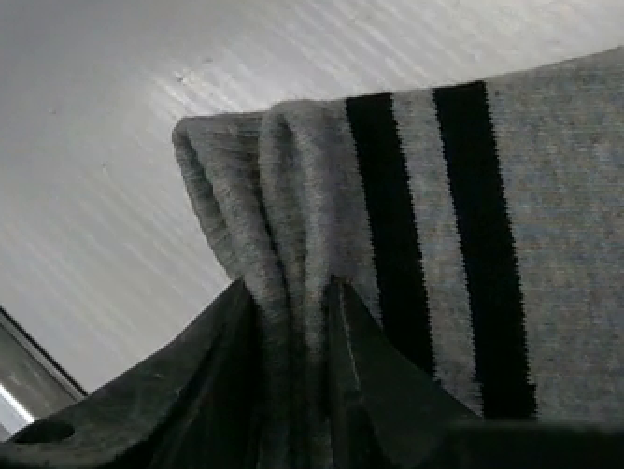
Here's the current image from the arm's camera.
The distance from the camera to the surface at (303, 17) comes out to 0.165 meters.
Comparing how far the surface at (42, 438) and the surface at (425, 273) are from the camera, the nearer is the surface at (42, 438).
Seen from the camera, the surface at (45, 255) lies at a depth of 0.196 meters.
